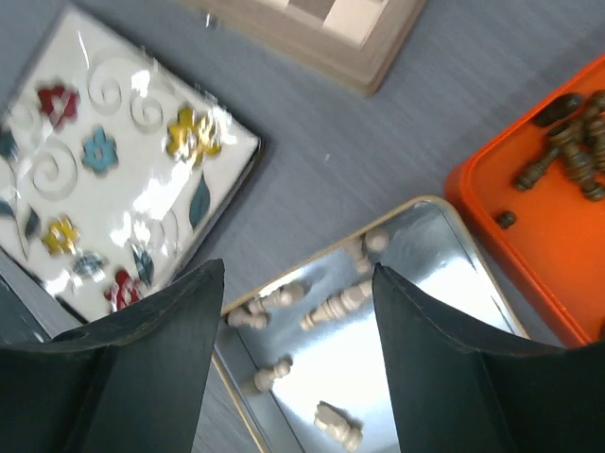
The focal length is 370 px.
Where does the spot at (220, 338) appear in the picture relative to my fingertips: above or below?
The spot at (220, 338) appears below the fingertips in the picture.
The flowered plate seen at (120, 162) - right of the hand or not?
no
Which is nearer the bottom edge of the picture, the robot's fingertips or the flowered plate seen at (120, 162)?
The robot's fingertips are nearer the bottom of the picture than the flowered plate seen at (120, 162).
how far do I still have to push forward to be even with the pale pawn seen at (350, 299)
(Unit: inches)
That'd be 1.8 in.
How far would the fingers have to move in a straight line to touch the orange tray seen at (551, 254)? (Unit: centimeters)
The orange tray seen at (551, 254) is 20.4 cm away.
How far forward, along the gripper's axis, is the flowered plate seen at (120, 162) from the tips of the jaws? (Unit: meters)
I'd say 0.154 m.
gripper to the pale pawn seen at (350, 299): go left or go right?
Right for the pale pawn seen at (350, 299).
